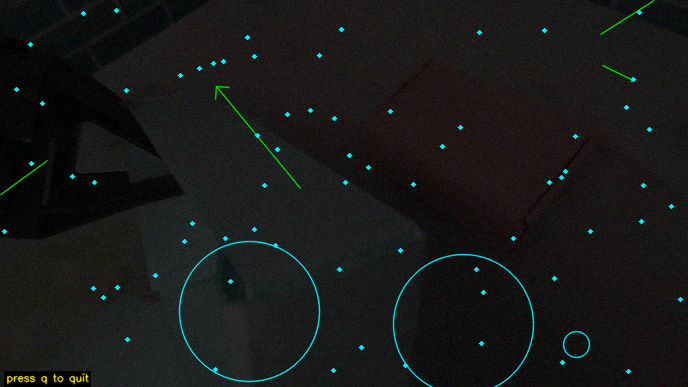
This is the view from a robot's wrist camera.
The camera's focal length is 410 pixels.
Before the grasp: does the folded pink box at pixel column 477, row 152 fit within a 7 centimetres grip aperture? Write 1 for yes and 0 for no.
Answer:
0
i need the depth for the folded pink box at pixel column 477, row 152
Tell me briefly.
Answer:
32.9 centimetres from the camera.
